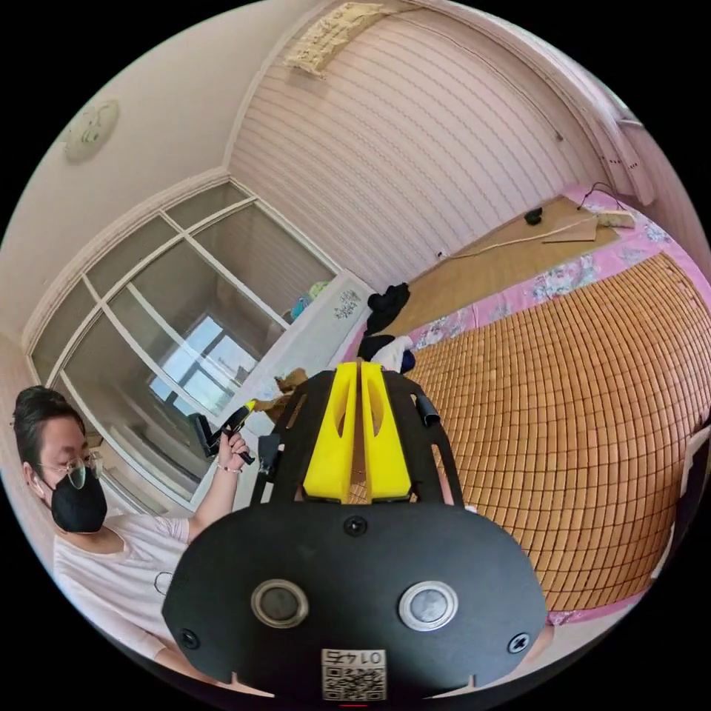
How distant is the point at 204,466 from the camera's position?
4.124 ft

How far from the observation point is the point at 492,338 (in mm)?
671

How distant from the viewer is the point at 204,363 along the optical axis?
1.357 m

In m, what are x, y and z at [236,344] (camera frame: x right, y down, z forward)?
(-0.965, -0.156, 1.530)

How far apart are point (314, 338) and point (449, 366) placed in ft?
3.813

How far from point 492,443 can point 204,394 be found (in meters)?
1.673

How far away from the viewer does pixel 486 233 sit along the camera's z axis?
4.022 ft

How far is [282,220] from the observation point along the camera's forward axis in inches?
74.32

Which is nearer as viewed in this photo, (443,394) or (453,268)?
(443,394)

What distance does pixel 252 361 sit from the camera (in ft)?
5.060

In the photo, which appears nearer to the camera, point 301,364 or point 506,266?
point 506,266

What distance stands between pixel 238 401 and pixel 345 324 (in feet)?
3.589

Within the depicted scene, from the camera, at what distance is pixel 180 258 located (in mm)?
1432

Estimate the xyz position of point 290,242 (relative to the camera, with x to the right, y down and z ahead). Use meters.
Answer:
(-0.706, -1.319, 1.994)

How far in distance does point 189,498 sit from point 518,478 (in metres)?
1.956

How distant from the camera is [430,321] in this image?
113.0 centimetres

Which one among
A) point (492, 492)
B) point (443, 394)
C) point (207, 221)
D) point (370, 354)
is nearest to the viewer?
point (492, 492)

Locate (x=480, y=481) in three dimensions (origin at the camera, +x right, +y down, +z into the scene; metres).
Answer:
(0.300, 0.284, 0.398)

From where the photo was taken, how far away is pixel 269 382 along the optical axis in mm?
1407

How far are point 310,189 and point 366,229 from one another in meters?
0.690

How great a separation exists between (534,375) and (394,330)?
1.034m

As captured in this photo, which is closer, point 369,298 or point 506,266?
point 506,266

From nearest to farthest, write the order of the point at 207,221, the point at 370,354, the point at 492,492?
the point at 492,492, the point at 370,354, the point at 207,221
